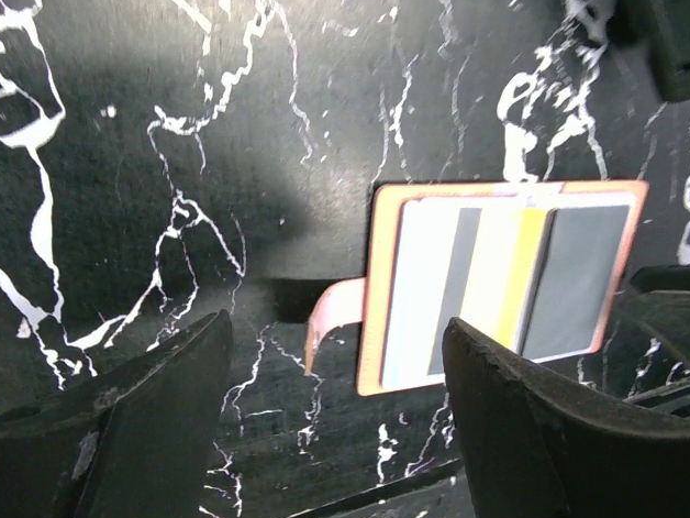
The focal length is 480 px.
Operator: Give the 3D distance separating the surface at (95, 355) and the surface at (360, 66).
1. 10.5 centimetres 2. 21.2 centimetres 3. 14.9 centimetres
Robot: 3
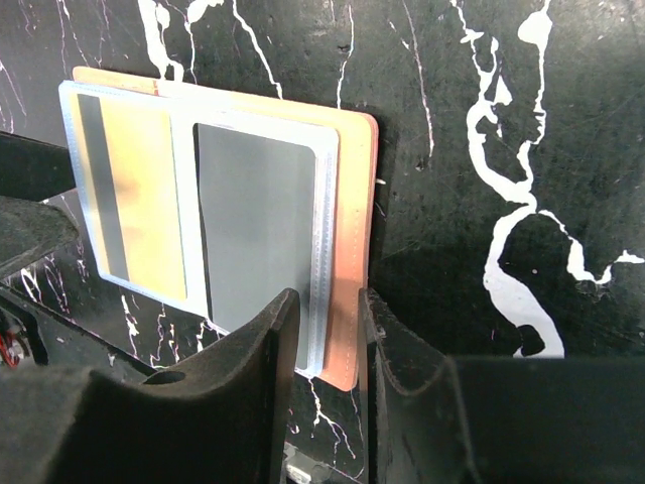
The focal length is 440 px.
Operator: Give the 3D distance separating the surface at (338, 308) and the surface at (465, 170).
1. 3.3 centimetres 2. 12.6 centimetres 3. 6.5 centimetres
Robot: 3
